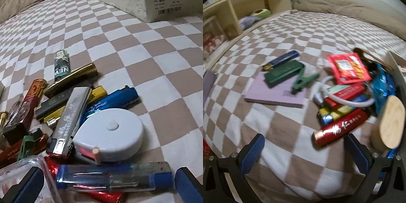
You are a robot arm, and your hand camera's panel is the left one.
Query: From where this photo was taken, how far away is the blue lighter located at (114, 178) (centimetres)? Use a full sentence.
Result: The z-distance from the camera to the blue lighter located at (114, 178) is 10.4 cm.
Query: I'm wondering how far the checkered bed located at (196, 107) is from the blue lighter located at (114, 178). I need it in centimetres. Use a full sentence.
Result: The checkered bed located at (196, 107) lies at a distance from the blue lighter located at (114, 178) of about 10.1 cm.
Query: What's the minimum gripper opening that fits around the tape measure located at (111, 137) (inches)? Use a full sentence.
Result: The breadth of the tape measure located at (111, 137) is about 2.2 in.
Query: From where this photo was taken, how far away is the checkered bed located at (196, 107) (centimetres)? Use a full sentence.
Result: The camera is separated from the checkered bed located at (196, 107) by 13.3 cm.
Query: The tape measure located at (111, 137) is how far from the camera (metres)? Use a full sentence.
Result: The tape measure located at (111, 137) sits 0.118 m from the camera.
